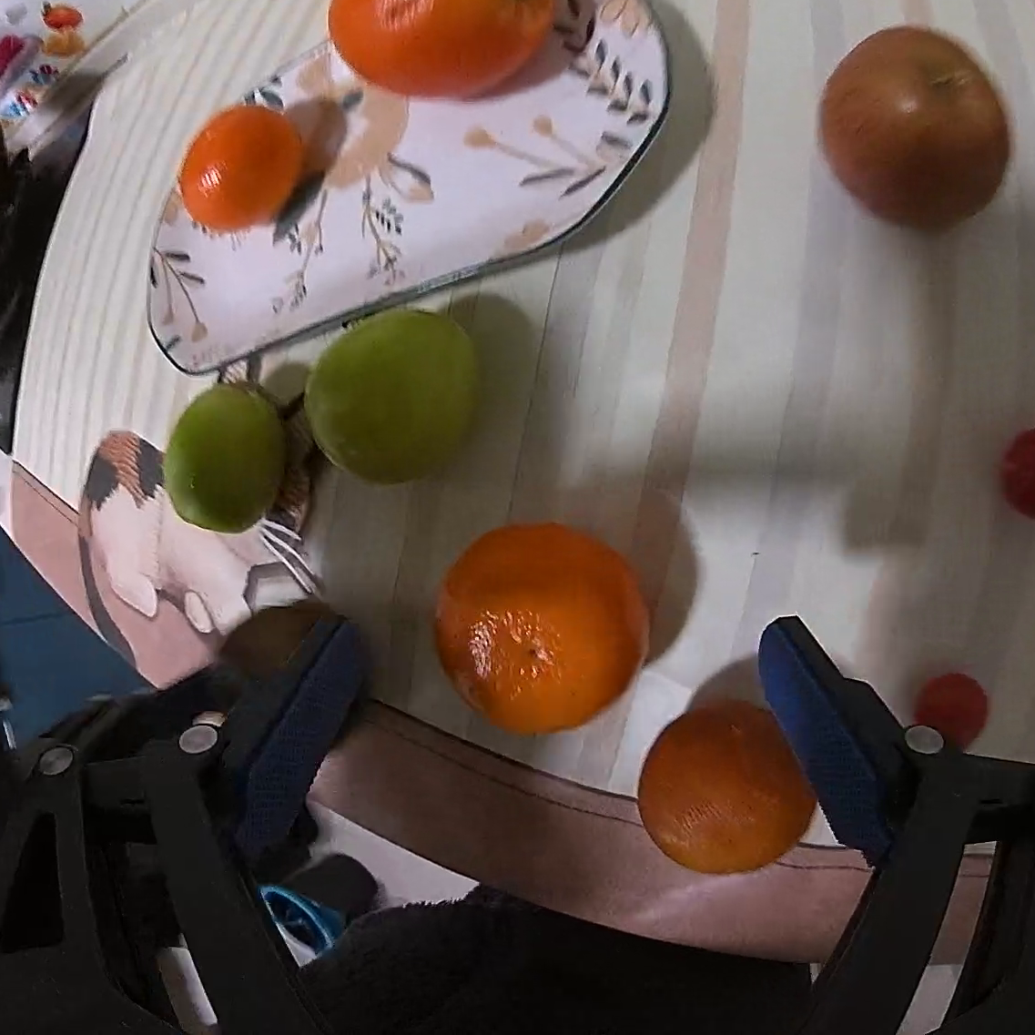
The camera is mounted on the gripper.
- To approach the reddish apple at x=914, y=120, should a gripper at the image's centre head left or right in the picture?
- Right.
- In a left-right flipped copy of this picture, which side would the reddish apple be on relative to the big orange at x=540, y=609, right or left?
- Left.
